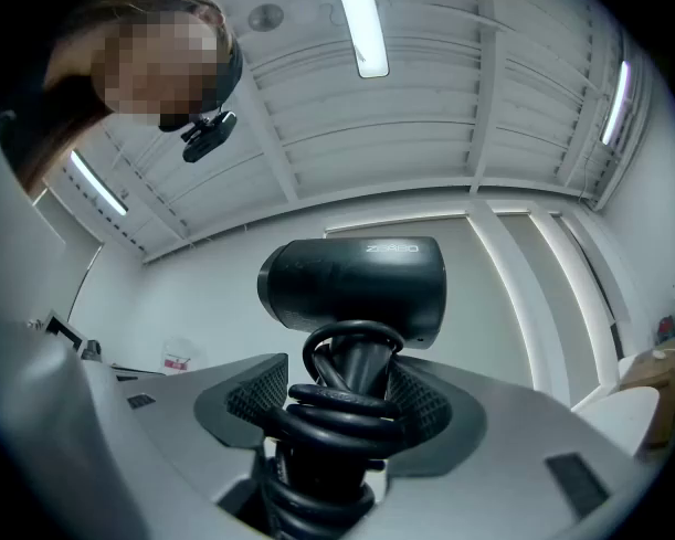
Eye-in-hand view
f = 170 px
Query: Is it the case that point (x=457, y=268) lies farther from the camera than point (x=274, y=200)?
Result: no
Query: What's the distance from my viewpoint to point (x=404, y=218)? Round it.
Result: 1.7 meters
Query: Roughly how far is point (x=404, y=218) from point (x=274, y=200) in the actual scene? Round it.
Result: 1.5 meters
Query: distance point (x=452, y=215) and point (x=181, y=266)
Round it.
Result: 3.8 meters
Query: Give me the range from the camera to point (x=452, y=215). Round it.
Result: 1.6 meters
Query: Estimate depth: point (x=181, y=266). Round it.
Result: 2.1 meters
